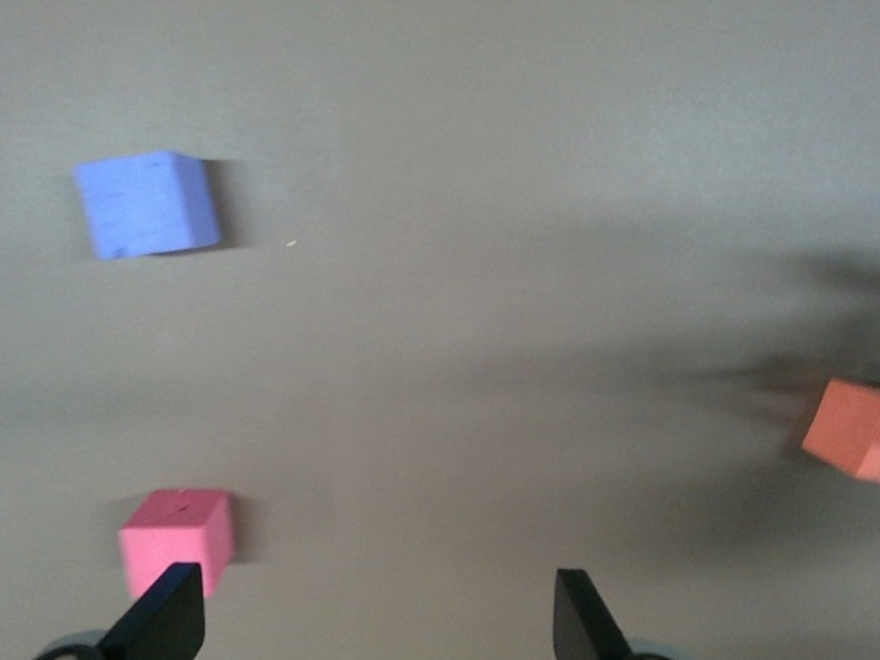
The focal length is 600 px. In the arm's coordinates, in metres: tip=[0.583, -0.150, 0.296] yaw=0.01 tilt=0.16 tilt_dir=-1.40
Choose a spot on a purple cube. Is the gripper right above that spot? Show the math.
Purple cube: pixel (148, 203)
Spot straight below the gripper: (393, 363)
Error right in the picture ≈ -0.147 m
Error up in the picture ≈ 0.118 m
Picture right, in the arm's axes = (cos(yaw), sin(yaw)) = (cos(0.01), sin(0.01)) = (1.000, 0.010)
Picture up, in the arm's axes = (-sin(yaw), cos(yaw)) = (-0.010, 1.000)
Move = error right × picture right + error up × picture up = -0.147 × (1.000, 0.010) + 0.118 × (-0.010, 1.000) = (-0.148, 0.117) m
Goal = tip + move = (0.583, -0.150) + (-0.148, 0.117) = (0.435, -0.033) m
Length of the move = √((-0.148)² + 0.117²) = 0.189 m
Lined up (within 0.02 m)? 0.189 ≥ 0.02, so no
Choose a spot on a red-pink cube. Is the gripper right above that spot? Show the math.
Red-pink cube: pixel (177, 540)
Spot straight below the gripper: (393, 363)
Error right in the picture ≈ -0.160 m
Error up in the picture ≈ -0.117 m
Picture right, in the arm's axes = (cos(yaw), sin(yaw)) = (cos(0.01), sin(0.01)) = (1.000, 0.010)
Picture up, in the arm's axes = (-sin(yaw), cos(yaw)) = (-0.010, 1.000)
Move = error right × picture right + error up × picture up = -0.160 × (1.000, 0.010) + (-0.117) × (-0.010, 1.000) = (-0.159, -0.119) m
Goal = tip + move = (0.583, -0.150) + (-0.159, -0.119) = (0.424, -0.269) m
Length of the move = √((-0.159)² + (-0.119)²) = 0.199 m
Lined up (within 0.02 m)? 0.199 ≥ 0.02, so no
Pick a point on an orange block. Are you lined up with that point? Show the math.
Orange block: pixel (859, 431)
Spot straight below the gripper: (393, 363)
Error right in the picture ≈ 0.344 m
Error up in the picture ≈ -0.052 m
Picture right, in the arm's axes = (cos(yaw), sin(yaw)) = (cos(0.01), sin(0.01)) = (1.000, 0.010)
Picture up, in the arm's axes = (-sin(yaw), cos(yaw)) = (-0.010, 1.000)
Move = error right × picture right + error up × picture up = 0.344 × (1.000, 0.010) + (-0.052) × (-0.010, 1.000) = (0.345, -0.049) m
Goal = tip + move = (0.583, -0.150) + (0.345, -0.049) = (0.928, -0.199) m
Length of the move = √(0.345² + (-0.049)²) = 0.348 m
Lined up (within 0.02 m)? 0.348 ≥ 0.02, so no
